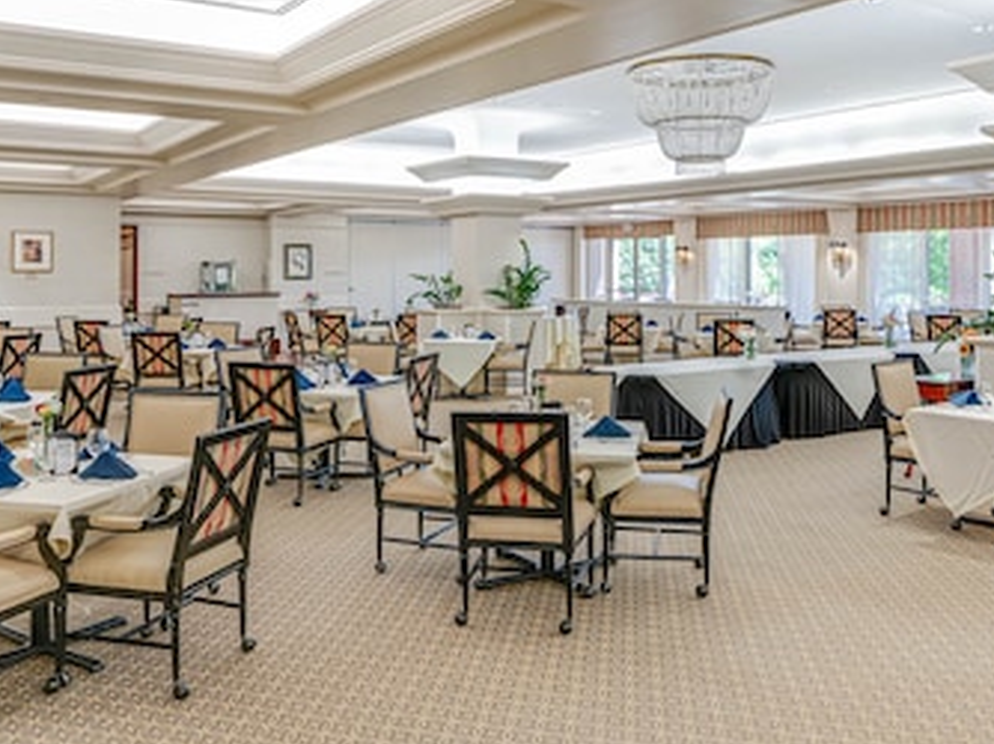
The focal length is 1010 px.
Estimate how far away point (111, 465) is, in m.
3.865
